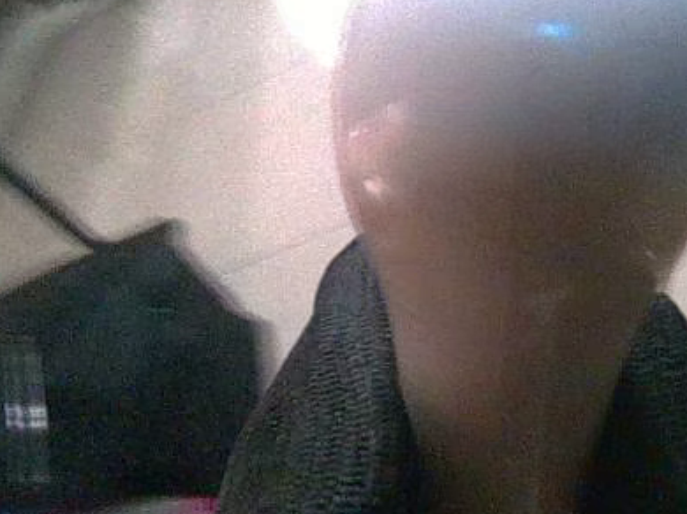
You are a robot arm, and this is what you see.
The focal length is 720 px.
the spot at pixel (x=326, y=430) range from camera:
62 millimeters.
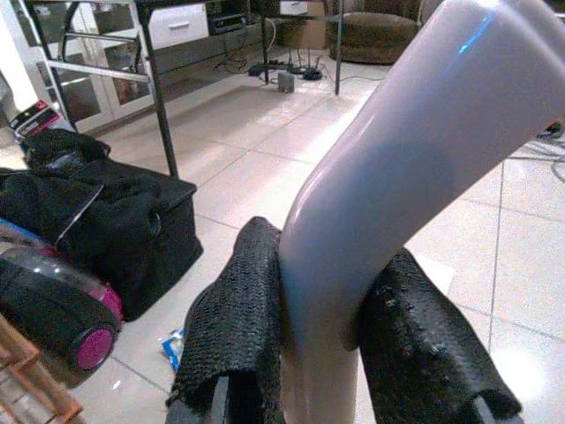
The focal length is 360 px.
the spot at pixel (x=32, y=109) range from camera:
1109 millimeters.
